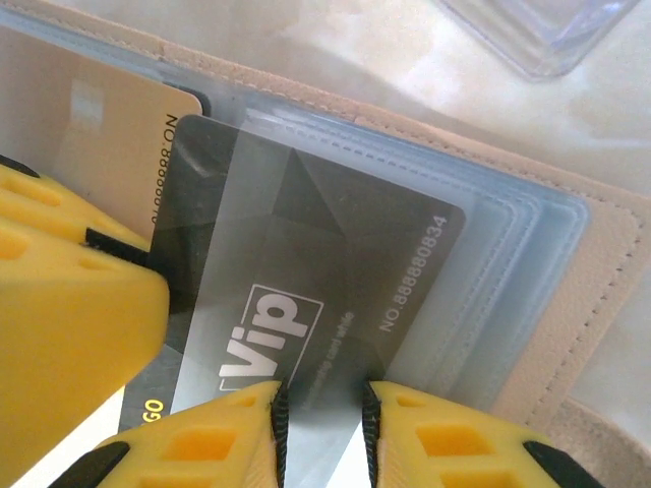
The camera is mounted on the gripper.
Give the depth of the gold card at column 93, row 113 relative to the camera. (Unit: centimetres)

9.5 cm

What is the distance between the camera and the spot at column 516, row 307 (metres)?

0.080 m

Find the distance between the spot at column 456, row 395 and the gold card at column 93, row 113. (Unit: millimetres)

106 mm

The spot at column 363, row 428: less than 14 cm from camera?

yes

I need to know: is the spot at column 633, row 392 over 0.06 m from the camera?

yes

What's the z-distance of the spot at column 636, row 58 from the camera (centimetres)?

6.6 cm

